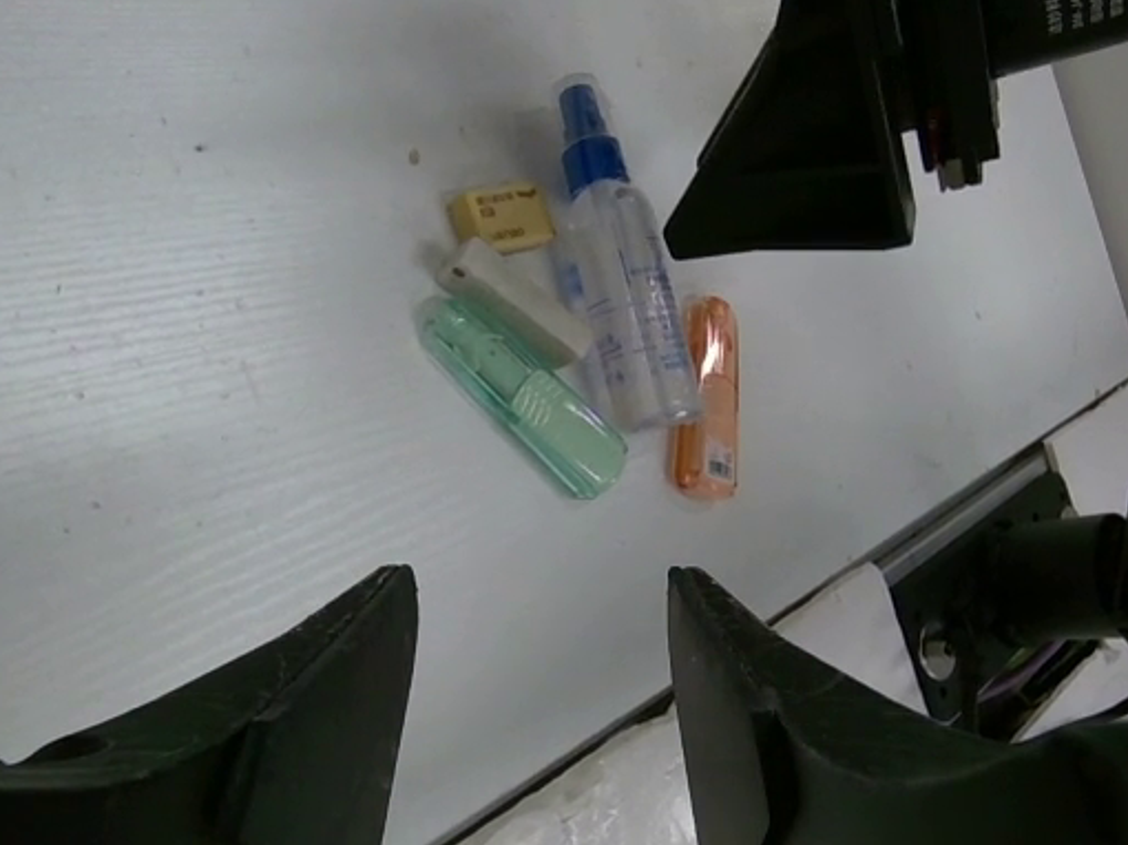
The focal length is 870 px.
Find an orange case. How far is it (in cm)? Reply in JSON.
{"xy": [706, 397], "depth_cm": 34.6}
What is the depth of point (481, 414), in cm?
29.3
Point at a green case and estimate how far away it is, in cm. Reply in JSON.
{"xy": [520, 397], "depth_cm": 28.9}
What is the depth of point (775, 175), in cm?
25.3
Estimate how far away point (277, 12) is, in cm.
27.0
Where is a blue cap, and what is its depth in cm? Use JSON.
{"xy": [593, 162], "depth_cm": 31.1}
